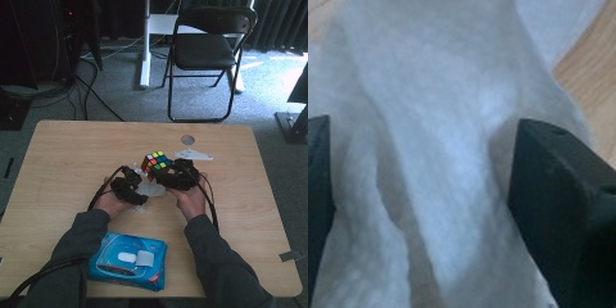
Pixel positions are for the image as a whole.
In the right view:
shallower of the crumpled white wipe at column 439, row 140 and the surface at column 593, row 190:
surface at column 593, row 190
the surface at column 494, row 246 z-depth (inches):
4
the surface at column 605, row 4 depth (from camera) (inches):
5
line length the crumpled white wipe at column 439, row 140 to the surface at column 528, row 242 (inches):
1
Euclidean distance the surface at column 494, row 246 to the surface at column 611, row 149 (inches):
2
